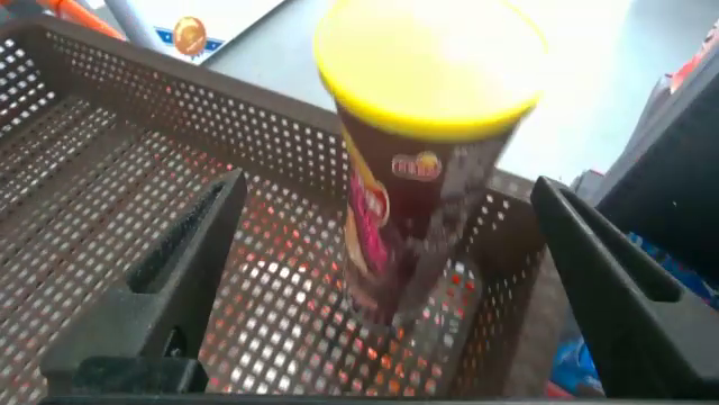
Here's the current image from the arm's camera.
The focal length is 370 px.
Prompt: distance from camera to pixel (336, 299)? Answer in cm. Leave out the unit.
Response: 26.0

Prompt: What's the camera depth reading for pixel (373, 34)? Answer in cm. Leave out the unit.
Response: 12.2

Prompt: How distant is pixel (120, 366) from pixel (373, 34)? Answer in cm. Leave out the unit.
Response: 11.3

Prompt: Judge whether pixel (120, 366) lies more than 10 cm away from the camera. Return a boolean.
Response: False

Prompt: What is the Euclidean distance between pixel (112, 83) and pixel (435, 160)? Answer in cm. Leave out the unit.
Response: 34.4

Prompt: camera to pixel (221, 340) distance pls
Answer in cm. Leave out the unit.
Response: 24.7

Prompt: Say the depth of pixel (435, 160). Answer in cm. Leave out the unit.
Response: 11.3

